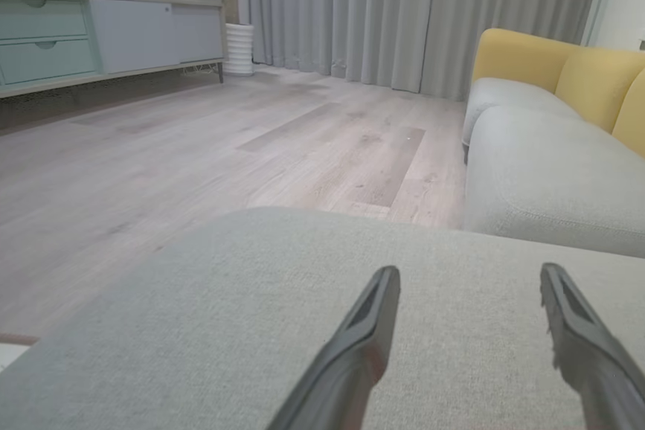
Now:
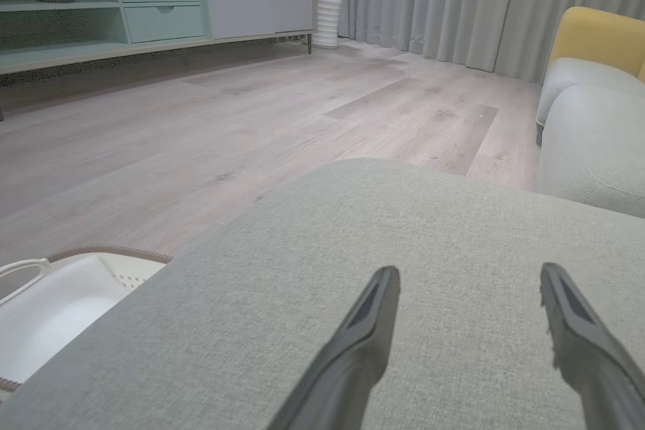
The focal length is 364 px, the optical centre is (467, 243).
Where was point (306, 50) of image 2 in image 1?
[217, 79]
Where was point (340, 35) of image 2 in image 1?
[256, 61]
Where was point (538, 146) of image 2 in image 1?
[465, 167]
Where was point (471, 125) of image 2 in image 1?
[397, 149]
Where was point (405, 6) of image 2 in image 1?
[323, 30]
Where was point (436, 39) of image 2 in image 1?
[358, 62]
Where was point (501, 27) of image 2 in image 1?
[423, 49]
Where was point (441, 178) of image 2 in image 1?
[339, 226]
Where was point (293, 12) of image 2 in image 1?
[199, 40]
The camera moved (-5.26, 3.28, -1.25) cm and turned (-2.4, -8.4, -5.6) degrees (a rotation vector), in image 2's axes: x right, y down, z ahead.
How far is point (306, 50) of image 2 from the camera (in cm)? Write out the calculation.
In image 1: (217, 79)
Lens distortion: too large to triangulate
Estimated depth ≈ 285.1 cm
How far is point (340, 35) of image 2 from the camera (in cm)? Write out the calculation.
In image 1: (256, 61)
Lens distortion: small
Without the rotation = (256, 61) rotated by (2.4, 8.4, 5.6) degrees = (336, 38)
Shift in x = 336 - 340 = -4 px, too small to triangulate
Estimated depth ≈ 369.5 cm
